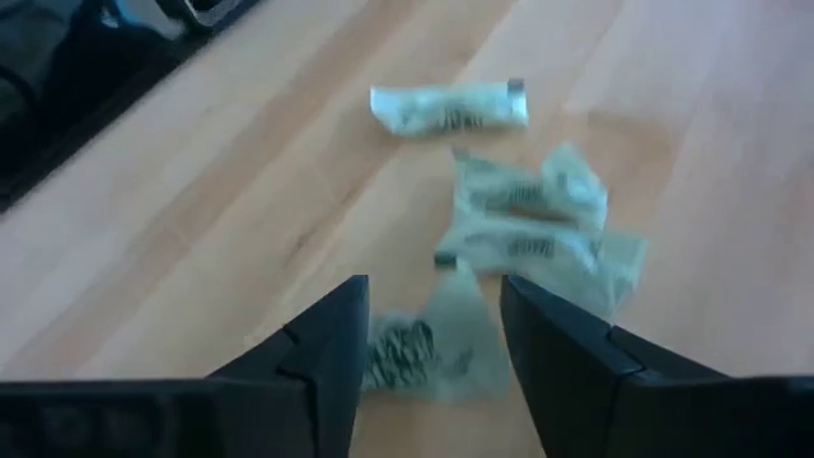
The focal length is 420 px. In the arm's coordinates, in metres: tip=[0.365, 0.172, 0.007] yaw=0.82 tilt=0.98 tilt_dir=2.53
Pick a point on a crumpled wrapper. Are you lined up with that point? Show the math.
Crumpled wrapper: pixel (426, 336)
Spot straight below the gripper: (444, 297)
Gap right in the image ≈ -0.005 m
Gap up in the image ≈ -0.010 m
Image right, in the arm's axes = (cos(yaw), sin(yaw)) = (cos(0.82), sin(0.82)) = (0.682, 0.731)
Image up, in the arm's axes = (-sin(yaw), cos(yaw)) = (-0.731, 0.682)
Move = gap right × image right + gap up × image up = -0.005 × (0.682, 0.731) + (-0.010) × (-0.731, 0.682) = (0.004, -0.010) m
Goal = tip + move = (0.365, 0.172) + (0.004, -0.010) = (0.369, 0.162) m
Distance to move = √(0.004² + (-0.010)²) = 0.011 m
Lined up (within 0.02 m)? 0.011 < 0.02, so yes
